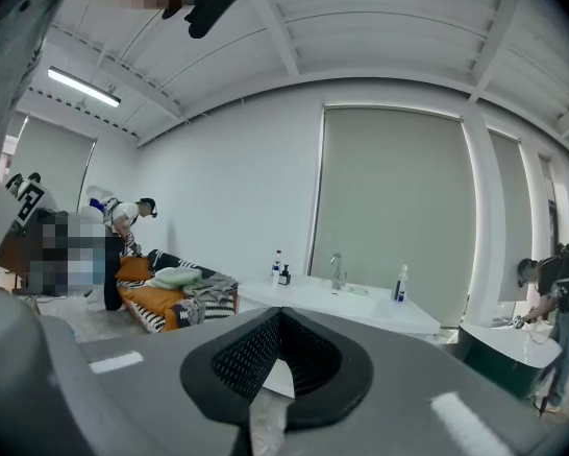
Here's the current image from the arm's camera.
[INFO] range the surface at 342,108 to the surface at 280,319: 189.3 centimeters
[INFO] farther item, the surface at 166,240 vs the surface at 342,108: the surface at 166,240
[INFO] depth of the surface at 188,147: 182.6 centimeters
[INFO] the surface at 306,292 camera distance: 93.8 centimeters
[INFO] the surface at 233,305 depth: 116.6 centimeters
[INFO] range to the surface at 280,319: 10.4 centimeters
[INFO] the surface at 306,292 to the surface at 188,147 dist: 228.8 centimeters
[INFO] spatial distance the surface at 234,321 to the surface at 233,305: 127.0 centimeters
